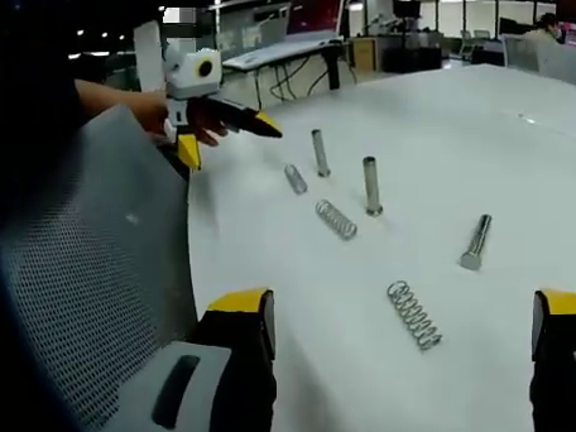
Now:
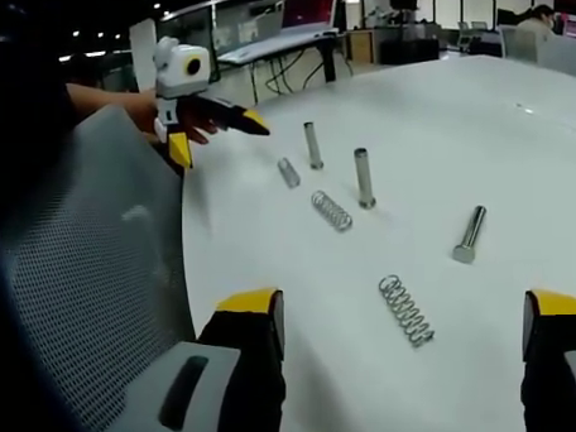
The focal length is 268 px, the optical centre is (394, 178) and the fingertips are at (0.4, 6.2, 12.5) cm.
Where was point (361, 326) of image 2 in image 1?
[368, 331]
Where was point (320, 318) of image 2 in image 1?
[325, 324]
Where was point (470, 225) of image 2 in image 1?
[476, 233]
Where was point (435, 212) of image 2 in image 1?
[441, 220]
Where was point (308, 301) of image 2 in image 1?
[310, 308]
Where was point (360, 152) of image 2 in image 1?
[369, 160]
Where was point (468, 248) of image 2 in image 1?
[474, 255]
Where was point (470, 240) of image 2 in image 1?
[477, 248]
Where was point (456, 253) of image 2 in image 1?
[463, 260]
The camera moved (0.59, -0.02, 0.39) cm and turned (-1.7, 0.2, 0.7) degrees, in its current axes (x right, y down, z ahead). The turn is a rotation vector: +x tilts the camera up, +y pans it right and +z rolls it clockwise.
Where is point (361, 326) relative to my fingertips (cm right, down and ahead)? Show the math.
Same point in image 1: (368, 331)
Lens distortion: too large to triangulate
Depth ≈ 15.5 cm
Right of the camera ≈ -2.1 cm
Down from the camera ≈ 9.6 cm
Offset = (right, down, depth) - fingertips = (-2.1, 9.6, 15.5) - (0.4, 6.2, 12.5) = (-2.5, 3.4, 3.0) cm
Would the fingertips close on that exact spot? no
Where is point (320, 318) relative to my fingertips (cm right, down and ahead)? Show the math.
Same point in image 1: (325, 324)
Lens distortion: too large to triangulate
Depth ≈ 16.0 cm
Right of the camera ≈ -5.0 cm
Down from the camera ≈ 9.6 cm
Offset = (right, down, depth) - fingertips = (-5.0, 9.6, 16.0) - (0.4, 6.2, 12.5) = (-5.4, 3.4, 3.5) cm
Would the fingertips close on that exact spot? no
